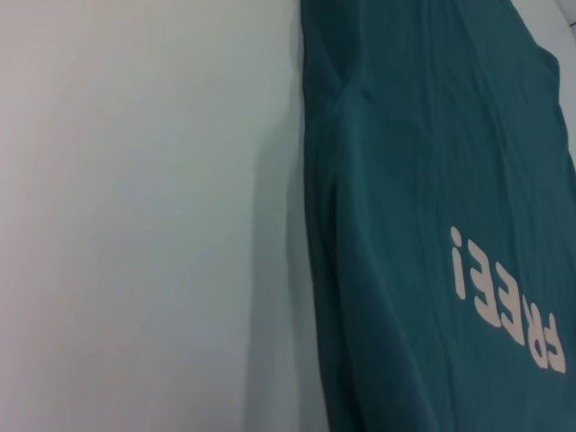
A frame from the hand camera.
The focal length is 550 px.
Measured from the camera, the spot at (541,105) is 63.8 cm away.
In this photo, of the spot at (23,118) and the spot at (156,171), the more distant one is the spot at (156,171).
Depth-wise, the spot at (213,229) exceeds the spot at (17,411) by 6.4 cm.
